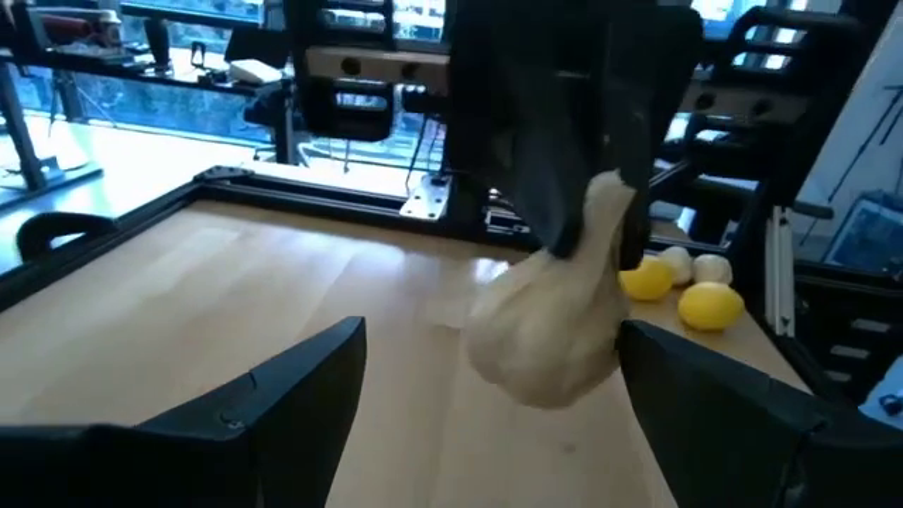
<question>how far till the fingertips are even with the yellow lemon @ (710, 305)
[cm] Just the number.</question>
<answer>32.7</answer>
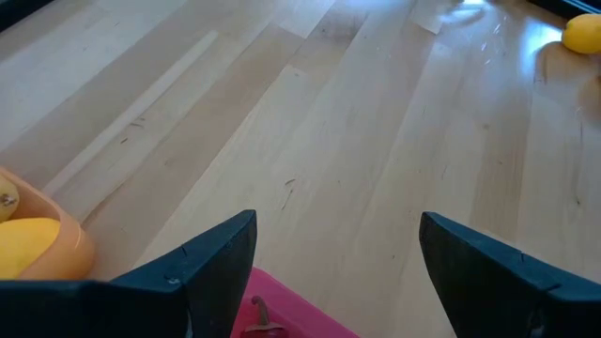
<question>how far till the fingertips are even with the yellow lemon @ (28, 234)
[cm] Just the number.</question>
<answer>4.9</answer>
